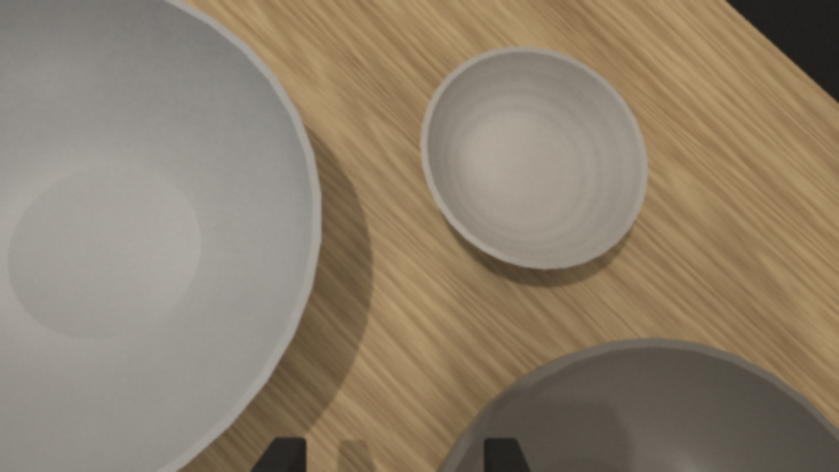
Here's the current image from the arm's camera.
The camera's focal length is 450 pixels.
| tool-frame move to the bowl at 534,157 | Right: 2.5 in, then up: 4.3 in, then forward: 3.6 in |
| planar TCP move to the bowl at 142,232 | Left: 4.4 in, then up: 2.8 in |
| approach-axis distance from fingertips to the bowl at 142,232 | 2.1 in |
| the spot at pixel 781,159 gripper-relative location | Right: 8.2 in, then up: 4.4 in, then forward: 4.7 in |
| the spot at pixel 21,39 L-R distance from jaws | Left: 5.8 in |
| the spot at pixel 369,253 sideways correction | Left: 0.7 in |
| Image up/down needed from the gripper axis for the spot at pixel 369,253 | Up |
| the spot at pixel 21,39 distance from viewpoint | 6.9 in |
